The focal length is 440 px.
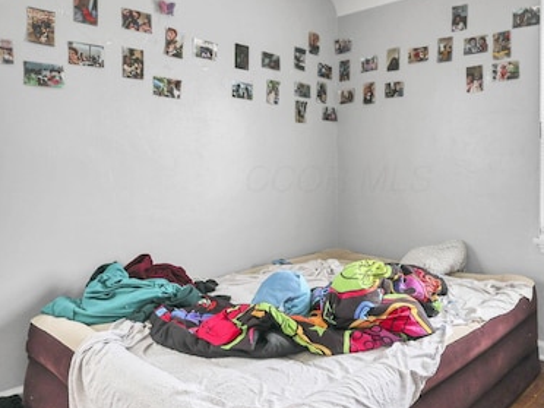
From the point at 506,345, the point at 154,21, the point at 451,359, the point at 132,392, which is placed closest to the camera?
the point at 132,392

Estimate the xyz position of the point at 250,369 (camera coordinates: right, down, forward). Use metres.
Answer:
(-0.06, 0.57, 1.60)

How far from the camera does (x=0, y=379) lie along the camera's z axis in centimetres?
228

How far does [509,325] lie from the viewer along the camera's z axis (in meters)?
2.08

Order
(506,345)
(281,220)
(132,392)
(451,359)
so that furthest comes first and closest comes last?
(281,220) > (506,345) > (451,359) > (132,392)

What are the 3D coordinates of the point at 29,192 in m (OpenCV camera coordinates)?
(-1.11, -0.06, 2.27)

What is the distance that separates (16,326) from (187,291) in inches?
31.1

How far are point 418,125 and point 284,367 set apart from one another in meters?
2.13

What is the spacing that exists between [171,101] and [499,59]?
204cm

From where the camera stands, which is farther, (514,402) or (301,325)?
(514,402)

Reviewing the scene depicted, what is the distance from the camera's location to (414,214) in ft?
10.4

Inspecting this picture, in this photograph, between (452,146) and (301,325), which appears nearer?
(301,325)

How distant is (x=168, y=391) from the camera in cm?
137

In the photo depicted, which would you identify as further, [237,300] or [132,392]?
[237,300]

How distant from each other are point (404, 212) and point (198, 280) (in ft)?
5.00

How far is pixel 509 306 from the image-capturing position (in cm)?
215

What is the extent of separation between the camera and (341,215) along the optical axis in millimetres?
3676

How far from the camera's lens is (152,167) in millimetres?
2641

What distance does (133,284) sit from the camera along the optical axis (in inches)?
88.7

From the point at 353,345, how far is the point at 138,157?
5.22 ft

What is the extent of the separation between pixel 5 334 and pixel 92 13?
1592mm

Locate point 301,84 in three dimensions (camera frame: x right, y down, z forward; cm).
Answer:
(24, -92, 335)

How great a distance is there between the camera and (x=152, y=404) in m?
1.35
